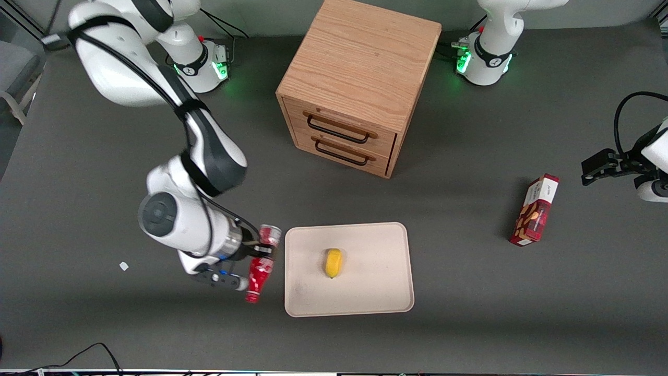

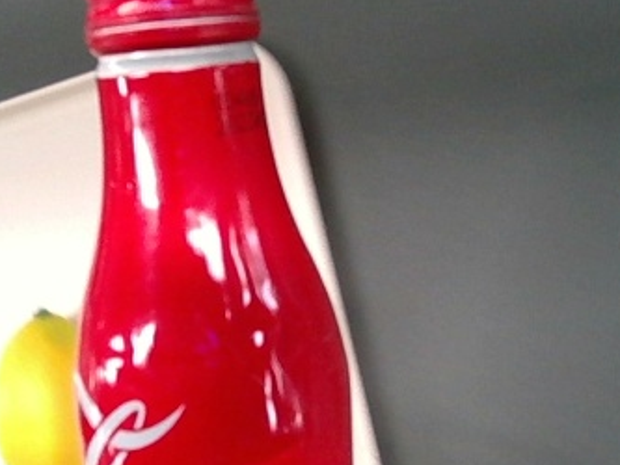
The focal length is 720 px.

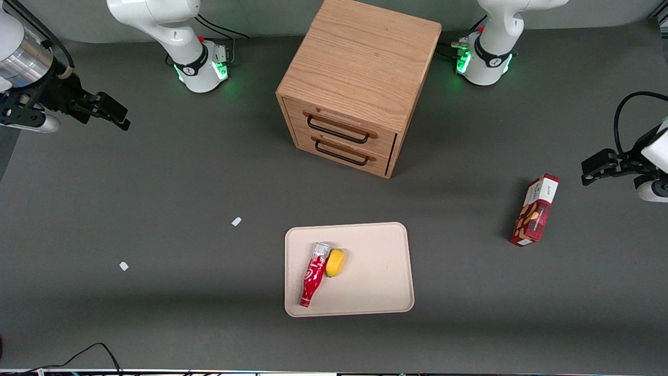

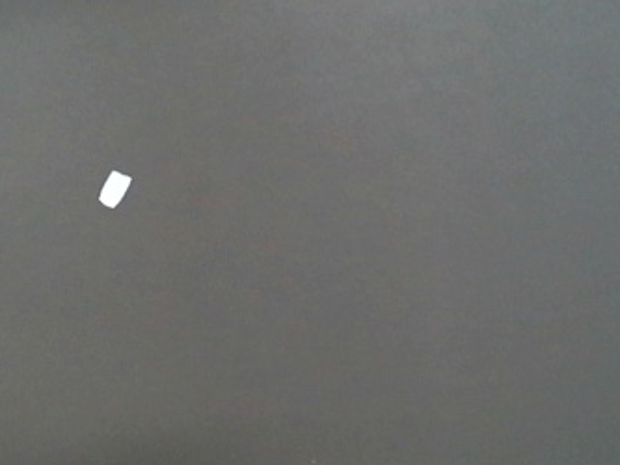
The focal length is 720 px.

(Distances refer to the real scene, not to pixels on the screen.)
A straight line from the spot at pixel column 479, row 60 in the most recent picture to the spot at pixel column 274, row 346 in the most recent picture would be 29.0 centimeters long.
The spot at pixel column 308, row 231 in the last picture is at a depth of 60.4 centimeters.
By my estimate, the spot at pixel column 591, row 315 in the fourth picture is 61.6 centimeters from the camera.
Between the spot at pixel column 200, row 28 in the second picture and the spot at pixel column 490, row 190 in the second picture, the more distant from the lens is the spot at pixel column 490, row 190 in the second picture.
